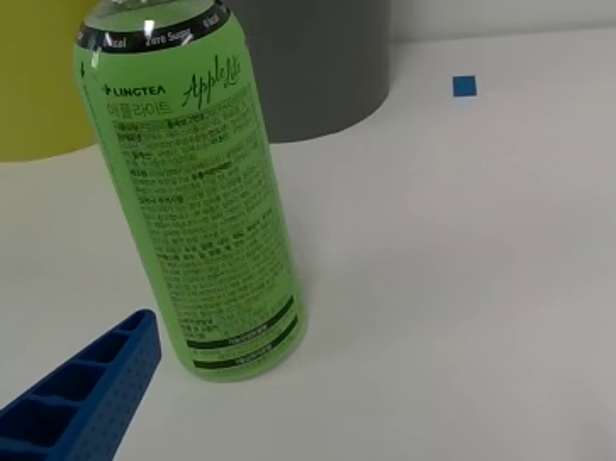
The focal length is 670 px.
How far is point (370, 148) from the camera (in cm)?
47.4
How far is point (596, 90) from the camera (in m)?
0.525
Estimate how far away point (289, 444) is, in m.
0.269
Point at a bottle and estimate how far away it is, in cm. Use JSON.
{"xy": [184, 146], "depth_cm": 23.9}
